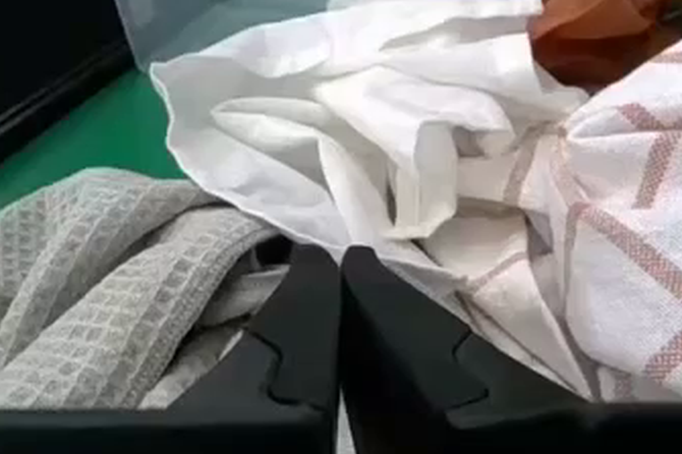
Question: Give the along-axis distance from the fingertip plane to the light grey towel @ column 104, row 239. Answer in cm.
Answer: About 10.0 centimeters, forward only.

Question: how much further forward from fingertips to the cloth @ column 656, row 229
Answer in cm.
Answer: The cloth @ column 656, row 229 is 6.2 centimeters ahead.

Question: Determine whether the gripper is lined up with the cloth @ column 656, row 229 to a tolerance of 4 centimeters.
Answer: No.

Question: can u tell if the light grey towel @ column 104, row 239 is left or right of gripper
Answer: For the light grey towel @ column 104, row 239, it's left.

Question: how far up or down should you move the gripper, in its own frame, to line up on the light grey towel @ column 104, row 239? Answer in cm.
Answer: Shift 4.1 centimeters down.

